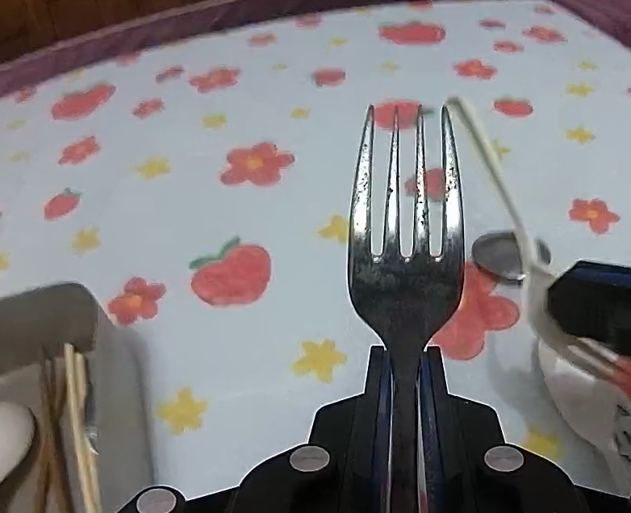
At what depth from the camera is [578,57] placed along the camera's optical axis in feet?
1.503

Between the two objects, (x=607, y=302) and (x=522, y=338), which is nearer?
(x=607, y=302)

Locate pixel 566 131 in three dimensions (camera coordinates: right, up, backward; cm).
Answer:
(20.1, 10.3, -35.6)

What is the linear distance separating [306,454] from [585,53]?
552mm

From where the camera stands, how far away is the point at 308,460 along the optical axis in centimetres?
8.1

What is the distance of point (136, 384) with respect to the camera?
0.759ft

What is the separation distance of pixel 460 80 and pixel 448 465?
16.54 inches

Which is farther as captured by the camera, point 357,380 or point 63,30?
point 63,30

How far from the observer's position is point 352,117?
395 millimetres

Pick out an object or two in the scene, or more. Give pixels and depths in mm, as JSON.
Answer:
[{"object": "steel fork", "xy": [406, 290], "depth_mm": 119}, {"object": "desk", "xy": [262, 78], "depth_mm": 467}]

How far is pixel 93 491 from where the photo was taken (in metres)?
0.196

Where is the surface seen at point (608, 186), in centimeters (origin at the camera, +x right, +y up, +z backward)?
(20.5, 4.9, -30.5)

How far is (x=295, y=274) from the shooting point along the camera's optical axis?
11.11 inches

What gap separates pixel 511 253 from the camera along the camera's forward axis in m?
0.265

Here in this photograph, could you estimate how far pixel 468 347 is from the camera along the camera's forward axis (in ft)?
0.768

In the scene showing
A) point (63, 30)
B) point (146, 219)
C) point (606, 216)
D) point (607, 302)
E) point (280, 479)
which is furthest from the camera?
point (63, 30)

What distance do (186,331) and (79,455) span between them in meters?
0.091

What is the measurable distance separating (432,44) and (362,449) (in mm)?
502
